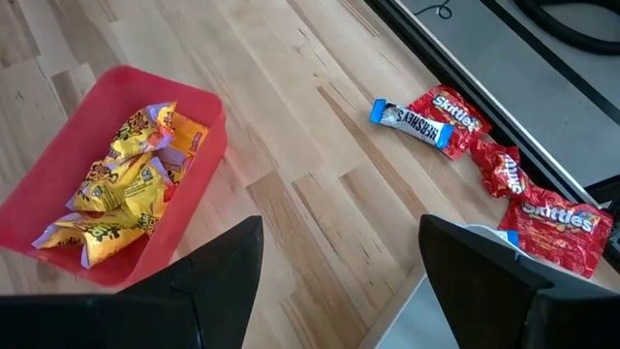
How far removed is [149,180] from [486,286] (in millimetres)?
304

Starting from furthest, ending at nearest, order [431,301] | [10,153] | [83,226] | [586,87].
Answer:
[586,87] → [10,153] → [431,301] → [83,226]

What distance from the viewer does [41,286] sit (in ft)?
0.95

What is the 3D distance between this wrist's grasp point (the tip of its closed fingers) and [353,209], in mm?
224

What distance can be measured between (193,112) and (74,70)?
7.27 inches

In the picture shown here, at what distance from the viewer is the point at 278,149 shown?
13.88 inches

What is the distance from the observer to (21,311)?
0.112ft

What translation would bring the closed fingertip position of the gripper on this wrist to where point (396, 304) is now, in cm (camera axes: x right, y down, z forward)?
(5.5, 8.7, 14.4)

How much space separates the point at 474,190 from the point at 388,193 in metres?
0.10

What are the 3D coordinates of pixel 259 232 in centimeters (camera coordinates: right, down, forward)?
(-1.8, 1.8, 9.8)

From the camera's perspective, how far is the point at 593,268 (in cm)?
29.0

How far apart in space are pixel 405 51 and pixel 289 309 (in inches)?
13.53

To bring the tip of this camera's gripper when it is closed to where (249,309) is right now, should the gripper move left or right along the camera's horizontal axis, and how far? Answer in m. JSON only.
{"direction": "left", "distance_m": 0.030}

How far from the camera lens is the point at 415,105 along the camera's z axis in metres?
0.38

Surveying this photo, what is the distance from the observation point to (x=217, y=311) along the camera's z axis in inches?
2.68

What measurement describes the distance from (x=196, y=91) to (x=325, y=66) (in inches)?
6.71

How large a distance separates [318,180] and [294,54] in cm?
17.6

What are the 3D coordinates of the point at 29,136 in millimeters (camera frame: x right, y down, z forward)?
(-320, -42, 346)

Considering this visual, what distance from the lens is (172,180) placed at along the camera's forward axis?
0.31 m

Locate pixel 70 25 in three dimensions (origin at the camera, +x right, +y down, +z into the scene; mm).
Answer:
(-322, -195, 406)

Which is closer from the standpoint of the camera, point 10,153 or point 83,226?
point 83,226

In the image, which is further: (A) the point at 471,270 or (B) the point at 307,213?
(B) the point at 307,213

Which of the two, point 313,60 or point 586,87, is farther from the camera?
point 586,87

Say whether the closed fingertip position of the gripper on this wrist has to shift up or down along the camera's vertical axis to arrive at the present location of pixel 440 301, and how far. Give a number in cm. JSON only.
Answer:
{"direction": "down", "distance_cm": 1.9}

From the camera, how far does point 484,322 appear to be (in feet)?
0.23

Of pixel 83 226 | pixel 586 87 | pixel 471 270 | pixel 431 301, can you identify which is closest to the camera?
pixel 471 270

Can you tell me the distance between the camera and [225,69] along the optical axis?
1.282 ft
